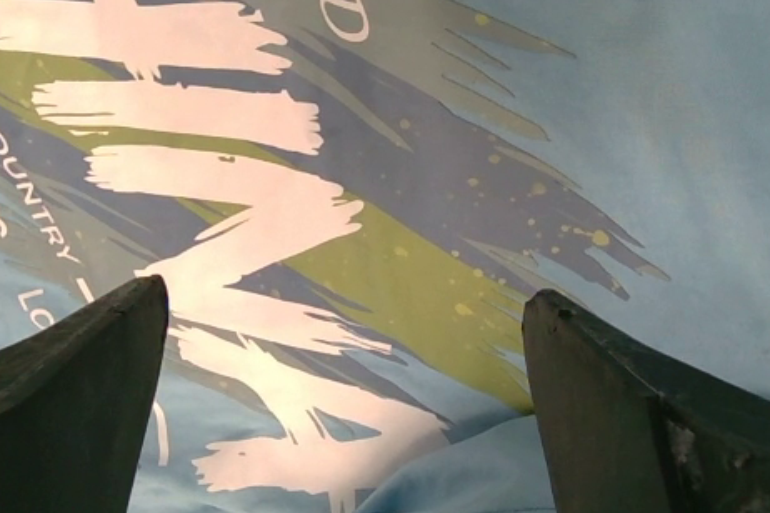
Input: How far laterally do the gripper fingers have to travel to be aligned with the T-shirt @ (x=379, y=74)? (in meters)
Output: Right: 0.009 m.
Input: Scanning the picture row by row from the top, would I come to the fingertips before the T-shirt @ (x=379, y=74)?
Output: No.
